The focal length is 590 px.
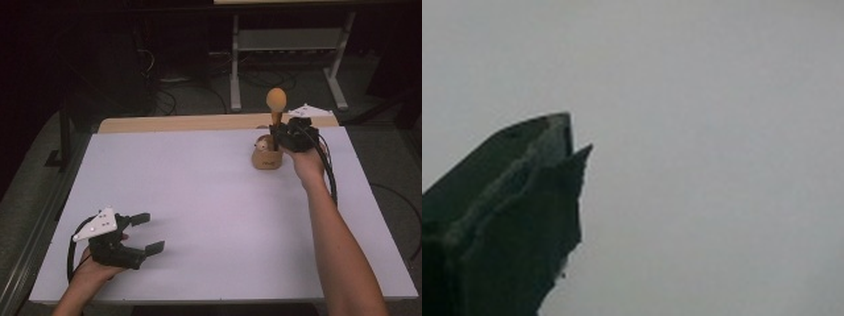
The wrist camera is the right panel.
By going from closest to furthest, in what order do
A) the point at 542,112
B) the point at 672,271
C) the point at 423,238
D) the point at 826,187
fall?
1. the point at 423,238
2. the point at 672,271
3. the point at 826,187
4. the point at 542,112

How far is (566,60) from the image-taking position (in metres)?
0.276

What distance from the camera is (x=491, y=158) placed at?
3.38 inches

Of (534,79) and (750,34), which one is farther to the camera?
(750,34)

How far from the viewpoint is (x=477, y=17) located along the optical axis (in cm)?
30.1

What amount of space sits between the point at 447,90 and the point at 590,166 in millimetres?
73

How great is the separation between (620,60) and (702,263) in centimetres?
11.9

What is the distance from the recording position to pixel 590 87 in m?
0.262

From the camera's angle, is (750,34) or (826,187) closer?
(826,187)

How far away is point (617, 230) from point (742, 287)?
0.046 meters

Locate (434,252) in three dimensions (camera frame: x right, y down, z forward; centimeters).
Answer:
(-2.1, 1.0, 7.0)

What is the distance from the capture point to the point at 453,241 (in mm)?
70

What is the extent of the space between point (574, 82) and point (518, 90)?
0.023 meters

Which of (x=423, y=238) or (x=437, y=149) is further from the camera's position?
(x=437, y=149)

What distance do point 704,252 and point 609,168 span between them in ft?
0.166

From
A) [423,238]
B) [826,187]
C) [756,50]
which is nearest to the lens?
[423,238]

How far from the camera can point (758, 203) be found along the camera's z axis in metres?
0.213

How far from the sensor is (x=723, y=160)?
0.753 ft

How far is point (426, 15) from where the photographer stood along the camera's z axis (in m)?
0.300

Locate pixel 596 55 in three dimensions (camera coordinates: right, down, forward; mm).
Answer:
(-16, -48, 280)

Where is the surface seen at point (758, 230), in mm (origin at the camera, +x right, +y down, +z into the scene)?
(44, 26, 204)

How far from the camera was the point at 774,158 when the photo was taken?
0.231 metres

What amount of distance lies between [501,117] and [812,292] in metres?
0.137
